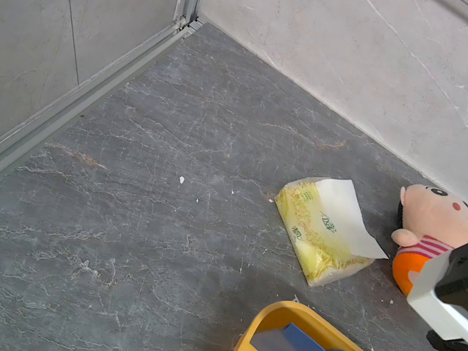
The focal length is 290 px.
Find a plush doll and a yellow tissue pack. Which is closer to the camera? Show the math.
Plush doll: at (438, 220), depth ≈ 40.9 cm
Yellow tissue pack: at (336, 247), depth ≈ 35.9 cm
Depths: 35.9 < 40.9
Closer to the camera: yellow tissue pack
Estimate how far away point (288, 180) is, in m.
0.45
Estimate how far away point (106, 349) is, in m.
0.28
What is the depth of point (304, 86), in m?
0.59
